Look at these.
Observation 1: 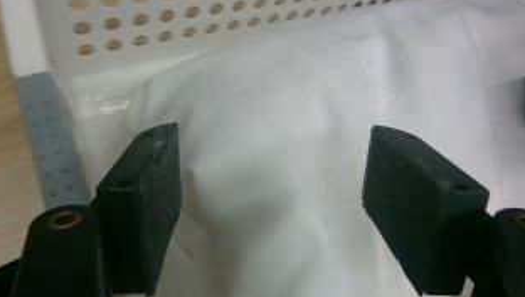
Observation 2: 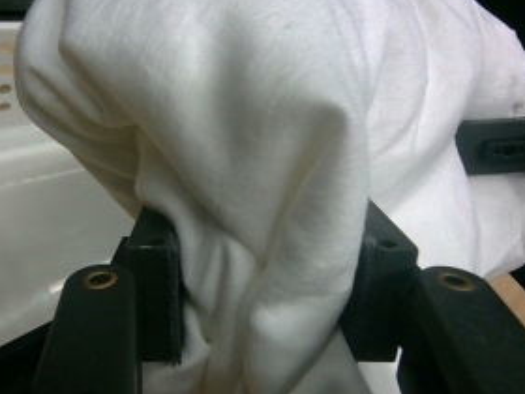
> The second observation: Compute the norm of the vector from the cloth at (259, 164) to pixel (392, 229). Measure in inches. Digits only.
1.1
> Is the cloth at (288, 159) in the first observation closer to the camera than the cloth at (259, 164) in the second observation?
nope
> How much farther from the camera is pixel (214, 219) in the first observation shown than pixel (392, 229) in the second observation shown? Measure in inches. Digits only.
2.4
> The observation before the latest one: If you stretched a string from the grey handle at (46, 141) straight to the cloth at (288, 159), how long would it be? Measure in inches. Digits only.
3.3
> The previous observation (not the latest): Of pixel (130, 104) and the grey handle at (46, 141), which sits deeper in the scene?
pixel (130, 104)
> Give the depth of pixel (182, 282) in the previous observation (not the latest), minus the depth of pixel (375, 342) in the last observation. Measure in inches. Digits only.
3.6
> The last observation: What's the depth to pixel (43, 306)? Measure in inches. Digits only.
8.7
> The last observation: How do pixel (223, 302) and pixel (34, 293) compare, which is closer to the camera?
pixel (223, 302)
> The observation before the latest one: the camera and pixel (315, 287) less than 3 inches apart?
nope
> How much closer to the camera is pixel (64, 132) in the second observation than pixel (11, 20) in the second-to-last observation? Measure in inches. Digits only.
1.3
